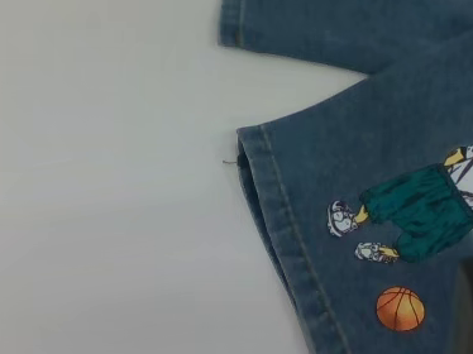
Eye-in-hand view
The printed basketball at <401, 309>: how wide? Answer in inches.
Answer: 1.1 in
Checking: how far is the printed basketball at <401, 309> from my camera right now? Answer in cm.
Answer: 45.4 cm
